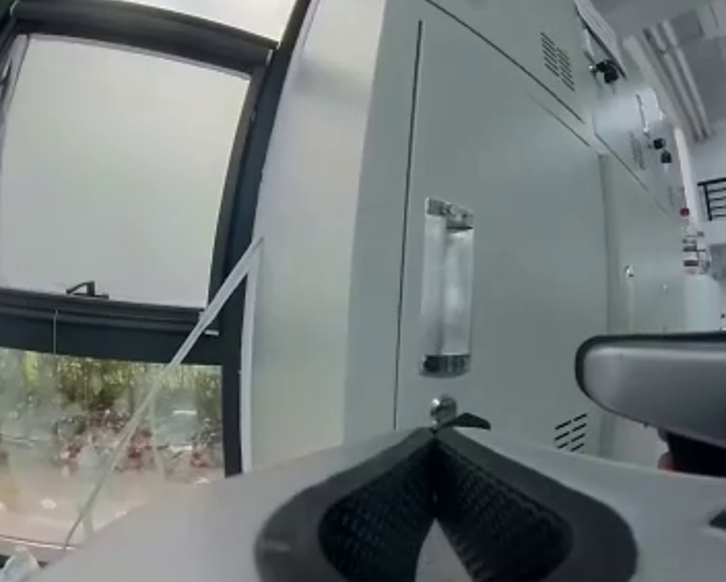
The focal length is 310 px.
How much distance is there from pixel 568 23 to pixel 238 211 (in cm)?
79.2

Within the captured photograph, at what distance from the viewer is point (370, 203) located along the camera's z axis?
0.164 meters

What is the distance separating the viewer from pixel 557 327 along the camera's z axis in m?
0.238

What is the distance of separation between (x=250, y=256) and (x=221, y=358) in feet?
1.134

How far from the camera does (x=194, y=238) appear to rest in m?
0.802

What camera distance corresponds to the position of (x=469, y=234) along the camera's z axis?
19.4cm

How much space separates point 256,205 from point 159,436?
683 millimetres

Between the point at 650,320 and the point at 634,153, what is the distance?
0.296m

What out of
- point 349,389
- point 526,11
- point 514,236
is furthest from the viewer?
point 526,11

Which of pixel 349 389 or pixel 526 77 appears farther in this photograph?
pixel 526 77

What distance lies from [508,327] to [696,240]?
0.979 m

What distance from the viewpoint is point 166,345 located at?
712 millimetres

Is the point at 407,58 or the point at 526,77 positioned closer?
the point at 407,58

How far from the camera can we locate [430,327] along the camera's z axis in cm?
17.7

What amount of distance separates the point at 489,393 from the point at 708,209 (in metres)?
7.318

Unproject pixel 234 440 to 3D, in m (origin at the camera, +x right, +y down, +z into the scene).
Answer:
(-0.327, 0.366, 0.733)

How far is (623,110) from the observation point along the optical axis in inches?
15.13

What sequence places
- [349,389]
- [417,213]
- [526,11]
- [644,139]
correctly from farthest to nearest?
[644,139] → [526,11] → [417,213] → [349,389]

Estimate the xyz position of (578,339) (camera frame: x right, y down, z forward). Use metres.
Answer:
(0.206, 0.050, 0.254)

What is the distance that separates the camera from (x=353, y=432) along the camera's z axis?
153 mm

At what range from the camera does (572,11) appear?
32.7 centimetres

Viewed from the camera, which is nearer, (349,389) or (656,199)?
(349,389)

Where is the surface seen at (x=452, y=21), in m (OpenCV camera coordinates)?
(0.064, -0.224, 0.199)
